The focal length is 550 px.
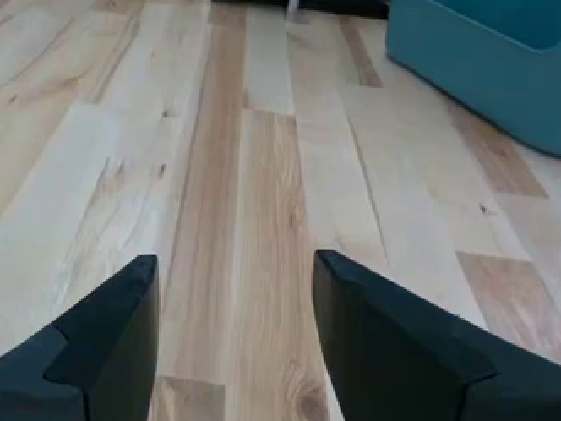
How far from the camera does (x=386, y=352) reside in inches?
3.12

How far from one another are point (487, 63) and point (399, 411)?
1.513 feet

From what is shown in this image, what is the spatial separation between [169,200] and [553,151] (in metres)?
0.316

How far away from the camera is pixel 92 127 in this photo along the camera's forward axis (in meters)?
0.381

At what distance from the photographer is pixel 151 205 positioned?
326mm

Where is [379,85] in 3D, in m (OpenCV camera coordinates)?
(0.091, -0.120, 0.539)

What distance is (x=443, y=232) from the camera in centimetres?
36.7

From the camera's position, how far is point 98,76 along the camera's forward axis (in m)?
0.446

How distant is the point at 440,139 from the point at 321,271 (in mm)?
391

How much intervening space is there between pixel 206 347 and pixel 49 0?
1.609ft

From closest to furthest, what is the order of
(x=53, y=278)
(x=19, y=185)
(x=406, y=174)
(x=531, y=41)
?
1. (x=53, y=278)
2. (x=19, y=185)
3. (x=406, y=174)
4. (x=531, y=41)

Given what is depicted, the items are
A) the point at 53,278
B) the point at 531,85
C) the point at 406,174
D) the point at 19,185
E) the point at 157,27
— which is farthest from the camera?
the point at 157,27

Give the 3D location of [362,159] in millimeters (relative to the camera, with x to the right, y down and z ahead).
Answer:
(58, -38, 421)

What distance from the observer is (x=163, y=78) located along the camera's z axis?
46.6 centimetres

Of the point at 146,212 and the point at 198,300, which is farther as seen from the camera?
the point at 146,212

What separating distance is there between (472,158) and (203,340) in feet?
0.945

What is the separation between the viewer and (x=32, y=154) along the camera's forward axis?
1.120ft

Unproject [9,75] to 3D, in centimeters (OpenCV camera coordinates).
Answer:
(-22.5, -11.2, 41.9)

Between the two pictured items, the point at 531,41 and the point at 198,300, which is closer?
the point at 198,300

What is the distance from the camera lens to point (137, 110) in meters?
0.414

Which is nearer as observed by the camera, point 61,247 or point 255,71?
point 61,247

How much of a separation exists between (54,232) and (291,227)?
140mm

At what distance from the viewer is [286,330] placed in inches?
10.78
